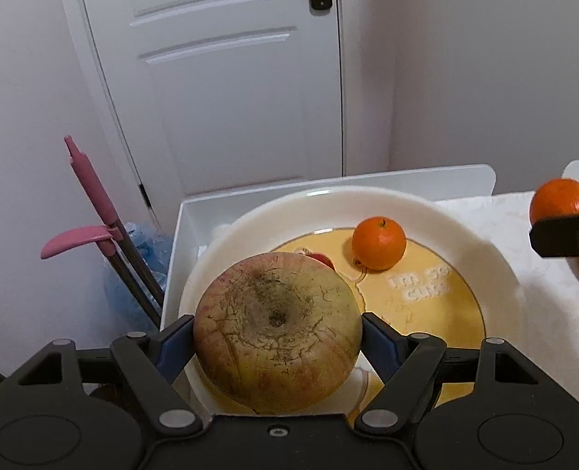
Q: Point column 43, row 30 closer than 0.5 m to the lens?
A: nope
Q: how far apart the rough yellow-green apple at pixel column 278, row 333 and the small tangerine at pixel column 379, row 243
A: 0.115 m
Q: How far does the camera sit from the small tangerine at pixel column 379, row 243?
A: 0.214 m
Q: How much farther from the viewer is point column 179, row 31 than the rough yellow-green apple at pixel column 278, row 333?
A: 0.741 m
